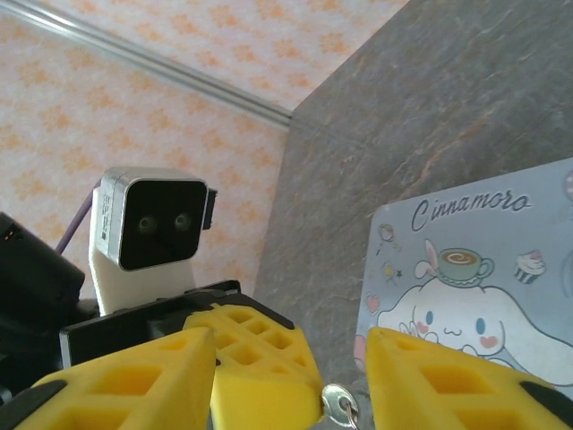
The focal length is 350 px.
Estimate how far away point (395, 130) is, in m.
0.43
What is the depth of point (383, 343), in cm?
7.9
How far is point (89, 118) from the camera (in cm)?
71.9
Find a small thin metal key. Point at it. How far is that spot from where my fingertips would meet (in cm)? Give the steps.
Where the fingertips would meet: at (291, 343), depth ≈ 9.3 cm
Small thin metal key: at (341, 407), depth ≈ 11.6 cm
Ahead = object depth - fingertip depth = 11.6 - 9.3 = 2.3 cm
Right of the fingertips ≈ 1.7 cm
Down from the fingertips ≈ 3.0 cm
Total distance = √(ahead² + right² + down²) = √(2.3² + 1.7² + 3.0²) = 4.1 cm
